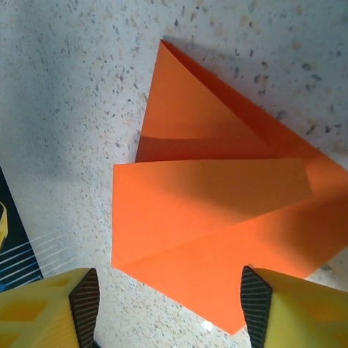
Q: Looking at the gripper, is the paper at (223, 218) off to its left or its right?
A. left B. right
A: B.
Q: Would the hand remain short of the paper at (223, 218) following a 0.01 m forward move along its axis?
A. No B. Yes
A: B.
